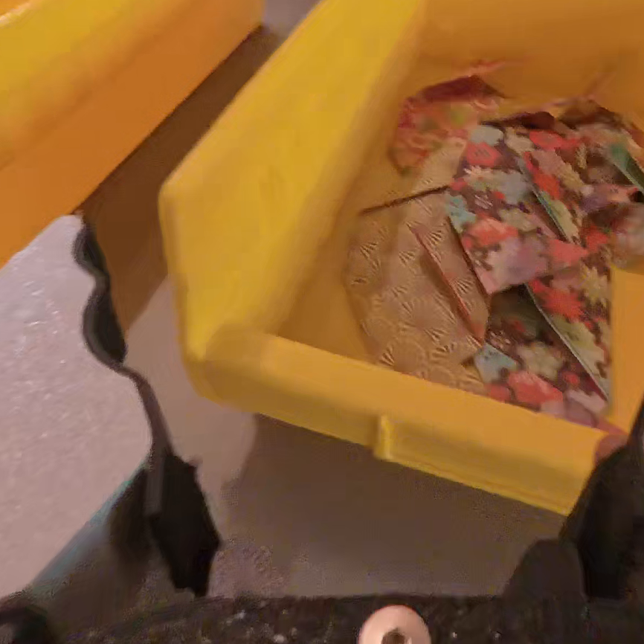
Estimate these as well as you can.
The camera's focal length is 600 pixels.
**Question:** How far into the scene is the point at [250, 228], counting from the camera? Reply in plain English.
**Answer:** Relative to the camera, the point at [250, 228] sits at a depth of 197 mm.

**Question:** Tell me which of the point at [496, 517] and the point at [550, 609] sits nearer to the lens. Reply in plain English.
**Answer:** In this photo, of the point at [496, 517] and the point at [550, 609], the one closer to the camera is the point at [550, 609].

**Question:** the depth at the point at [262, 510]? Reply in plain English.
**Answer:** The range from the camera to the point at [262, 510] is 216 mm.

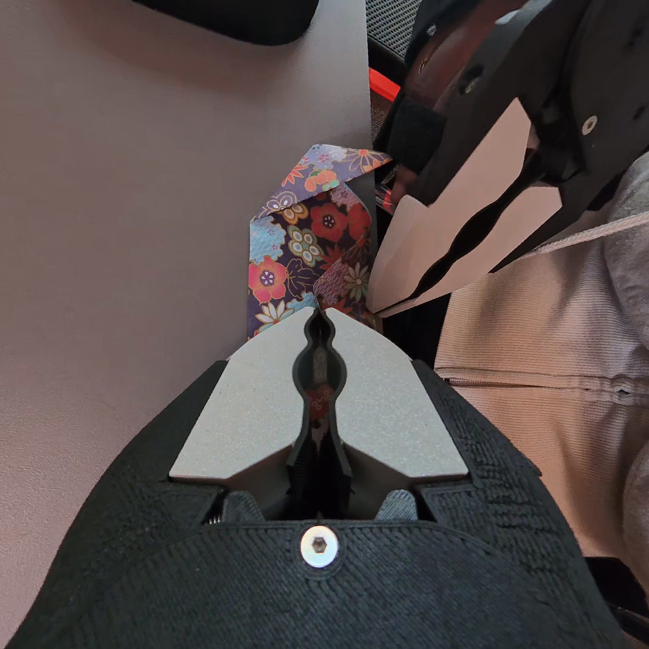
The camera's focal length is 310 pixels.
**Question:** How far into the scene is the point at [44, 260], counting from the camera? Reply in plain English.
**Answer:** Relative to the camera, the point at [44, 260] sits at a depth of 106 mm.

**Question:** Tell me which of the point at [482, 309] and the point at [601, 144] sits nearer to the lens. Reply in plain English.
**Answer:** In this photo, of the point at [482, 309] and the point at [601, 144], the one closer to the camera is the point at [601, 144].

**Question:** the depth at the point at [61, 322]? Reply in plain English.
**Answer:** The range from the camera to the point at [61, 322] is 106 mm.

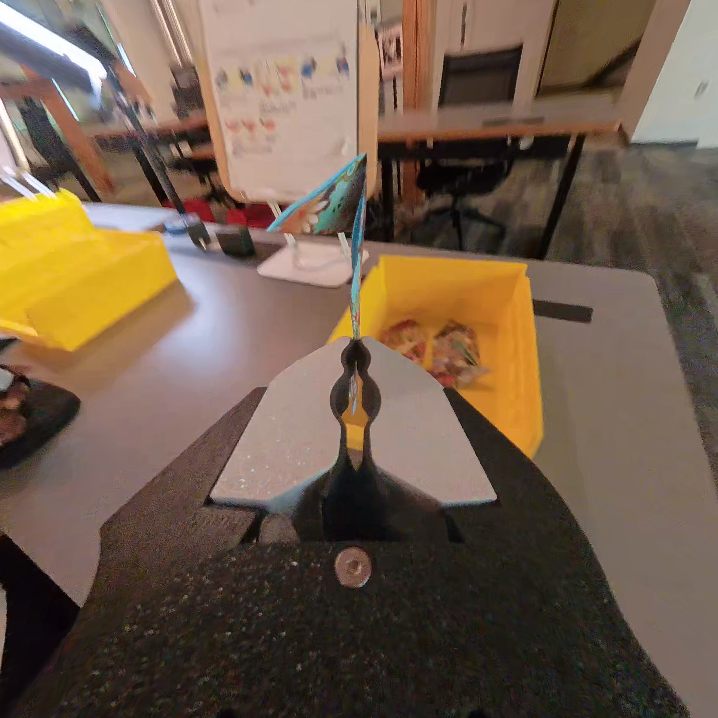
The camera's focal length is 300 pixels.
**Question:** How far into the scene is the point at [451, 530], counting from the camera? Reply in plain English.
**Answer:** Relative to the camera, the point at [451, 530] sits at a depth of 60 mm.

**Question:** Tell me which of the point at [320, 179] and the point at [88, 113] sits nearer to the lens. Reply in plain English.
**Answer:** In this photo, of the point at [320, 179] and the point at [88, 113], the one closer to the camera is the point at [320, 179].

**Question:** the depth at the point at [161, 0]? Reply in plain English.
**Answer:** The range from the camera to the point at [161, 0] is 4096 mm.

